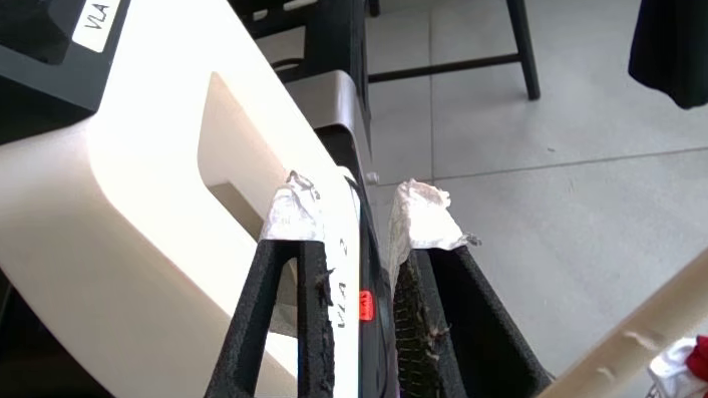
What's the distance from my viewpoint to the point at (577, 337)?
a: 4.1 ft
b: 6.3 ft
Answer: a
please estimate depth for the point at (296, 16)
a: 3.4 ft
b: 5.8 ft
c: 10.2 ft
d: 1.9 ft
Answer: d
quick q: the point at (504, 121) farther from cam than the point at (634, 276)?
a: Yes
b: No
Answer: a
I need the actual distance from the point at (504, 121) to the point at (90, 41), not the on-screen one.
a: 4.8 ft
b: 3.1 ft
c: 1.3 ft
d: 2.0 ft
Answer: a
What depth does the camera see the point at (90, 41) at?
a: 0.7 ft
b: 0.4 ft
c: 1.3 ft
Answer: a
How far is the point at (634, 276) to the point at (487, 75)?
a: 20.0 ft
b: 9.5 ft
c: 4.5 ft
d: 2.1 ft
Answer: d
